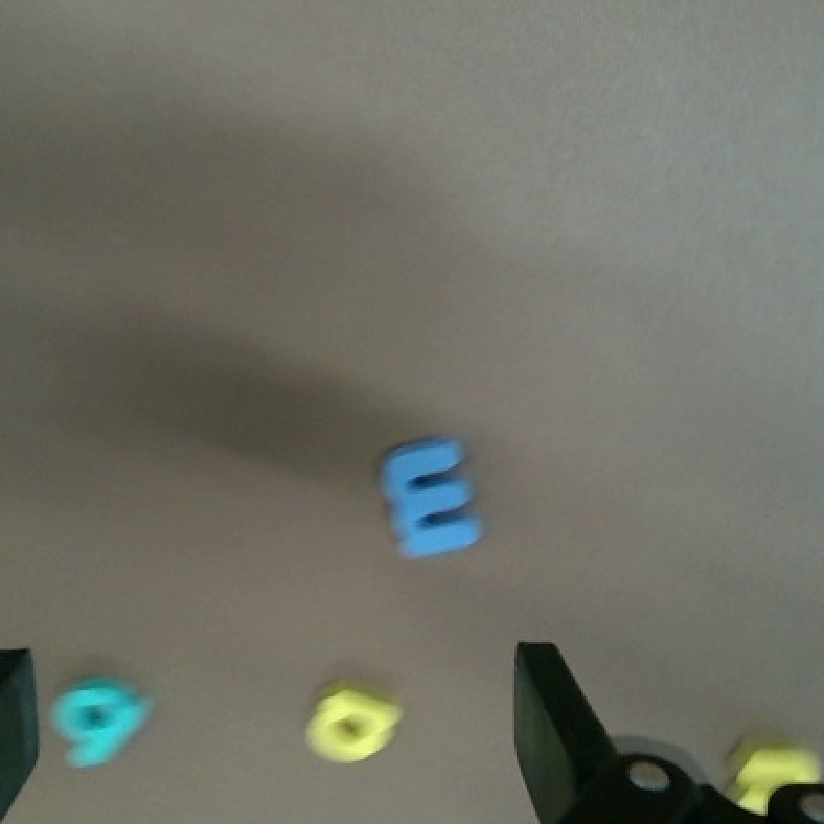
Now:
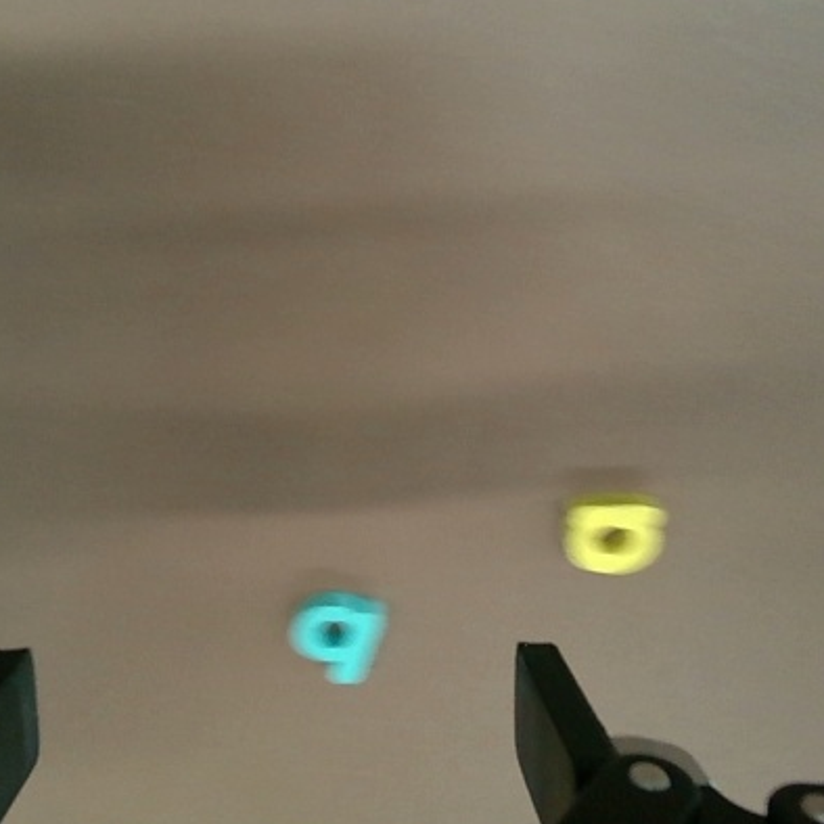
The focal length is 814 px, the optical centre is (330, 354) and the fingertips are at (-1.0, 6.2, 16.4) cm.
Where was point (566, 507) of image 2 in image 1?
[322, 695]
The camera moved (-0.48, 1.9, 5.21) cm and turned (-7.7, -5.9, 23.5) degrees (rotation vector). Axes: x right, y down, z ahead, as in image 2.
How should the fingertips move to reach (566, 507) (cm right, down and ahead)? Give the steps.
In image 1: (322, 695)
Lens distortion: small
Corrected for the turn = (322, 695) rotated by (7.7, 5.9, -23.5) degrees = (513, 538)
Parallax in x = 513 - 566 = -53 px
Pixels from centre = 513 - 330 = 183 px
Depth = (focal length · move right - pixels from centre · move ahead) / parallax = (814 · (-0.48) - 183 · 5.21) / (-53) = (-390.72 - 953.43) / (-53) = -1344.15 / (-53) = 25.4 cm
Right of the camera = (x - centre x) · depth / focal length = (566 - 330) · 25.4 / 814 = 7.4 cm
Down from the camera = (y - centre y) · depth / focal length = (507 - 354) · 25.4 / 814 = 4.8 cm
From the fingertips = (right, down, depth) - fingertips = (7.4, 4.8, 25.4) - (-1.0, 6.2, 16.4) = (8.4, -1.4, 9.0) cm
If I closed now, would that point be between the fingertips? no
